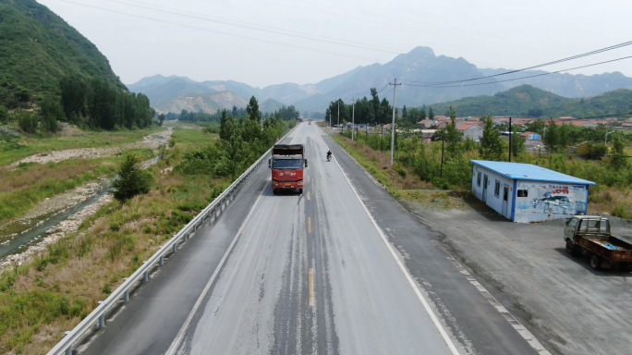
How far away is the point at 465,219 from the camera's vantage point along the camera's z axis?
75.5ft

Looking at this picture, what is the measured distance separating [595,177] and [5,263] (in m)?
41.8

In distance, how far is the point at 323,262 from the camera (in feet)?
48.8

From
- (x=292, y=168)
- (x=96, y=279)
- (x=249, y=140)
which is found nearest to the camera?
(x=96, y=279)

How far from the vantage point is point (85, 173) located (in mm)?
45938

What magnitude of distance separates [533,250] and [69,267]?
61.1 ft

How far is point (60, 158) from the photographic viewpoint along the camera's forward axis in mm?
55875

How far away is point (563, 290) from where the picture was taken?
13.0 metres

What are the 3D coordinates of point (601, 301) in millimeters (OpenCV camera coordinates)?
(8726, 3792, 12227)

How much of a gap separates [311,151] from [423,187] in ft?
93.3

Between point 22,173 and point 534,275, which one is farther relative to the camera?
point 22,173

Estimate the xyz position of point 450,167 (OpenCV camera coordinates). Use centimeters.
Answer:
(1178, -85, 3512)

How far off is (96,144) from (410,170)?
63893 millimetres

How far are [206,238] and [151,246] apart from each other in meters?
2.26

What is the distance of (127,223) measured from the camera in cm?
2130

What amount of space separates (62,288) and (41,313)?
1876 mm

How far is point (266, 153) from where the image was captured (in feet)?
172

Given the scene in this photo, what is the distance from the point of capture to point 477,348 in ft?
30.1

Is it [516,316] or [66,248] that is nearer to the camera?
[516,316]

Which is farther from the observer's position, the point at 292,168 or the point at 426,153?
the point at 426,153

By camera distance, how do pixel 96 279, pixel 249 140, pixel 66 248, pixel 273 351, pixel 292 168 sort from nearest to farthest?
pixel 273 351 → pixel 96 279 → pixel 66 248 → pixel 292 168 → pixel 249 140

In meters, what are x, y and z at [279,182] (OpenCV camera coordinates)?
(-2.50, 0.35, 27.48)

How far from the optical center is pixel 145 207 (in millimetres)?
24188
